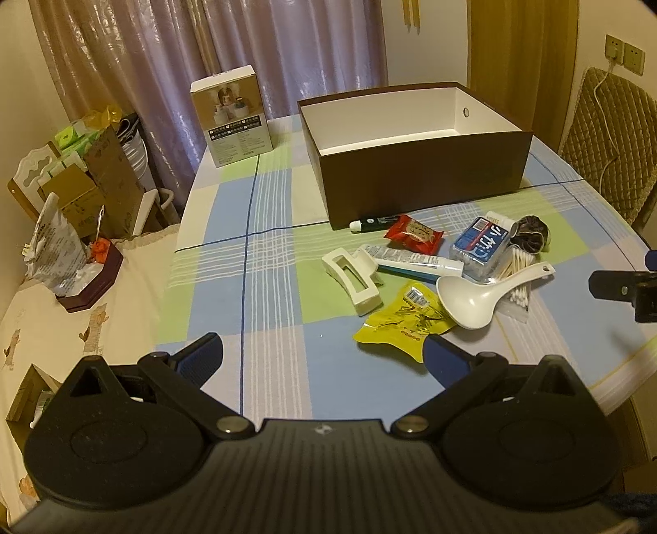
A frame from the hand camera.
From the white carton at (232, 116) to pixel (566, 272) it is 639mm.
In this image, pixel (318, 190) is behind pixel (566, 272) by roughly 190mm.
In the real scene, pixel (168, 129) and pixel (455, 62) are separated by 1447mm, point to point.
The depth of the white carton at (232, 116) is 546mm.
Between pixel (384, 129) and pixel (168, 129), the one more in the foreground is pixel (384, 129).
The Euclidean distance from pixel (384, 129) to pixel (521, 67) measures 627mm.
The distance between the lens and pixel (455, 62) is 754mm.
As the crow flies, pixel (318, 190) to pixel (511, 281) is 338mm.
